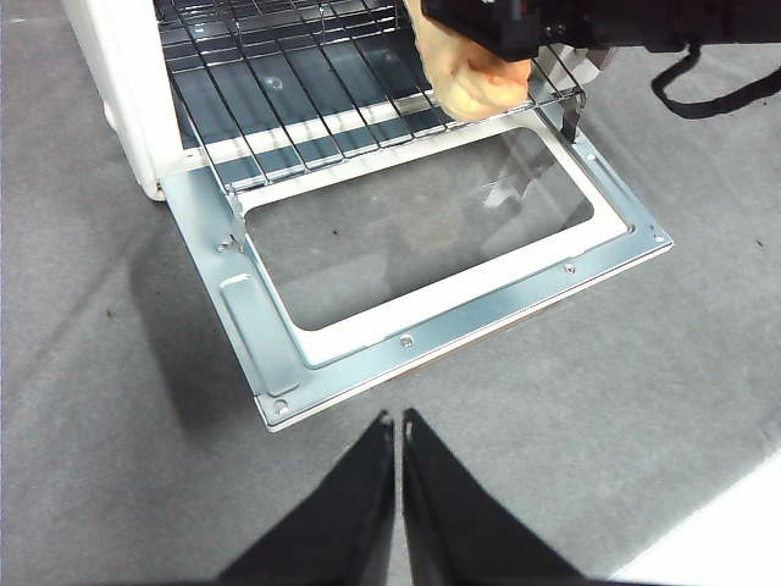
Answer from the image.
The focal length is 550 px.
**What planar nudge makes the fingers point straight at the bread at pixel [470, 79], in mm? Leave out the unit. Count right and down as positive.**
+35, -75

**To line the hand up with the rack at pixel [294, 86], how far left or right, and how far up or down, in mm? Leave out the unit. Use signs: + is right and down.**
-75, -72

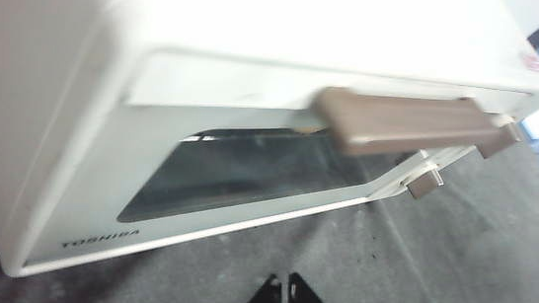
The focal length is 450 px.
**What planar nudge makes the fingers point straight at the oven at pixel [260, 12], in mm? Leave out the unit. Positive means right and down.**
-8, -72

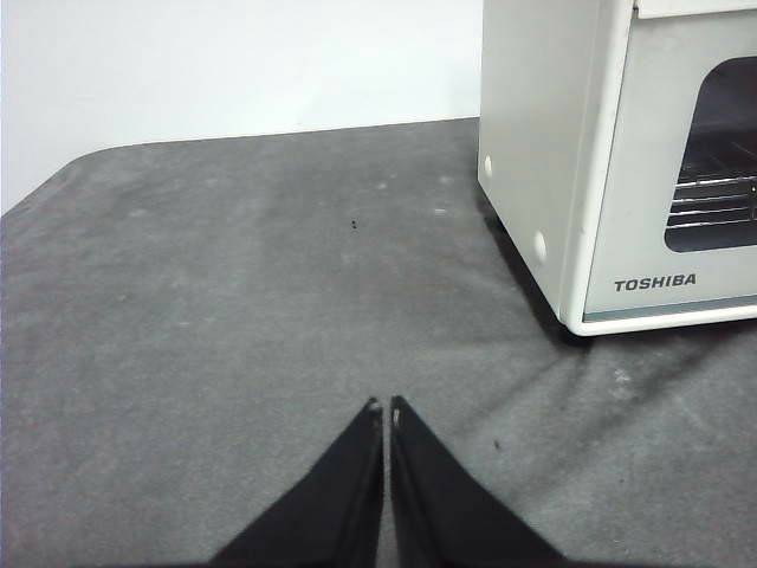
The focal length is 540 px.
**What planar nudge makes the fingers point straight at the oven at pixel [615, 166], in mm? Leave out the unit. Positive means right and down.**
+96, -39

